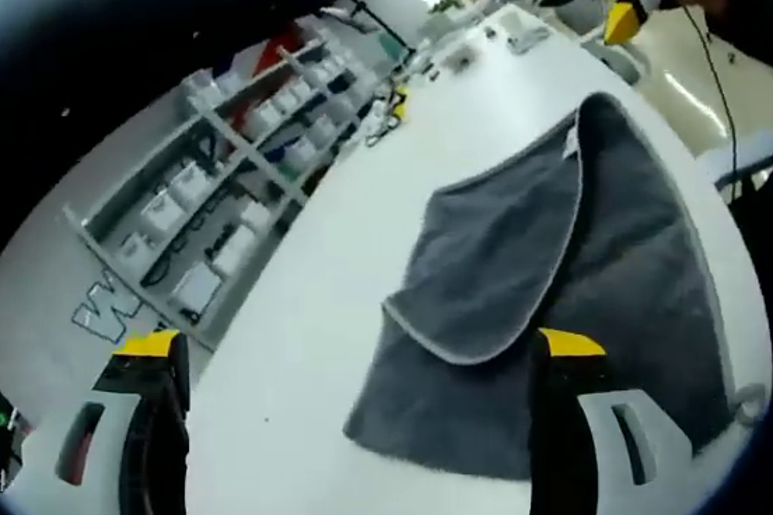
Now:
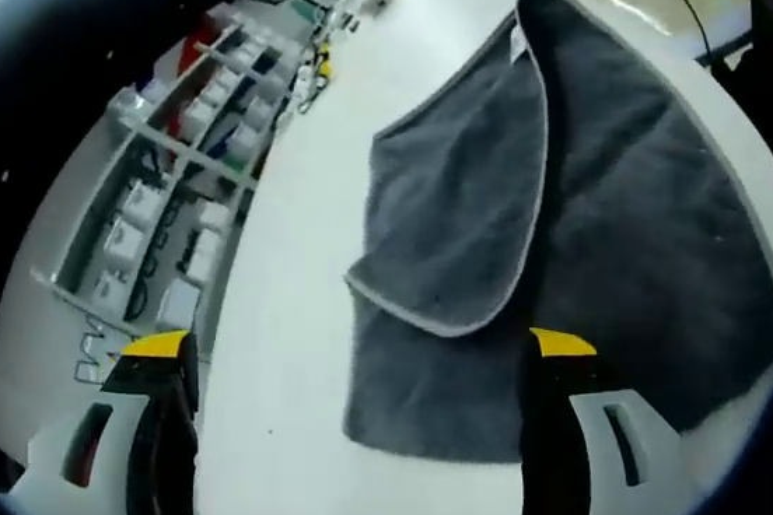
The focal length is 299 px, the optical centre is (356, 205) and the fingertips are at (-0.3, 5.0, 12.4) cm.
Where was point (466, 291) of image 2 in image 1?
[478, 333]
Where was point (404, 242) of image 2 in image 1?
[437, 285]
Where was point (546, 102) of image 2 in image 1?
[579, 200]
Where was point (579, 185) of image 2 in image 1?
[586, 271]
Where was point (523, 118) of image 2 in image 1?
[558, 209]
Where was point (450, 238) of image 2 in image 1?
[476, 288]
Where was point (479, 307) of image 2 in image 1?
[485, 346]
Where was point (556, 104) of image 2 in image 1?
[587, 202]
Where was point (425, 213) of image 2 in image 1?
[461, 265]
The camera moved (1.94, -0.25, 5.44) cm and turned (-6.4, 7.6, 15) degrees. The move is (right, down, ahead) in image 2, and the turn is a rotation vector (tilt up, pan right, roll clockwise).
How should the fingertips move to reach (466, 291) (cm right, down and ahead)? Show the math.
Same point in image 1: (478, 333)
Lens distortion: too large to triangulate
Depth by eye ≈ 18.1 cm
Right of the camera ≈ 7.2 cm
Down from the camera ≈ 5.7 cm
From the fingertips = (right, down, depth) - fingertips = (7.2, 5.7, 18.1) - (-0.3, 5.0, 12.4) = (7.5, 0.7, 5.7) cm
Between the fingers? no
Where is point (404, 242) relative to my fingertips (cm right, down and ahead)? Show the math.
Same point in image 1: (437, 285)
Lens distortion: too large to triangulate
Depth by eye ≈ 25.4 cm
Right of the camera = (x - centre x) · depth / focal length = (404 - 356) · 25.4 / 299 = 4.1 cm
Down from the camera = (y - centre y) · depth / focal length = (242 - 205) · 25.4 / 299 = 3.1 cm
From the fingertips = (right, down, depth) - fingertips = (4.1, 3.1, 25.4) - (-0.3, 5.0, 12.4) = (4.4, -1.9, 13.0) cm
Between the fingers? no
